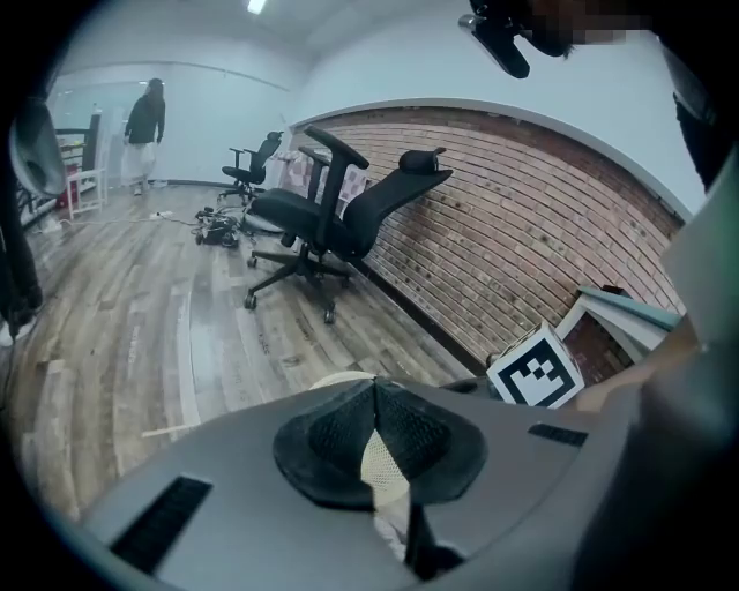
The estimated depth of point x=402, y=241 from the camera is 121 centimeters.
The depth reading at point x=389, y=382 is 10 centimeters.
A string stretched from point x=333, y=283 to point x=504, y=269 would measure 104 centimeters.
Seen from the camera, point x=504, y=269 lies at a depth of 79 centimeters.
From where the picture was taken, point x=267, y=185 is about 289 centimeters away.
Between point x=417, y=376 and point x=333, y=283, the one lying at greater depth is point x=333, y=283.
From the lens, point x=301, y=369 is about 59 centimeters away.
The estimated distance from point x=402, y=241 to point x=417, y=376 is 89 centimeters.
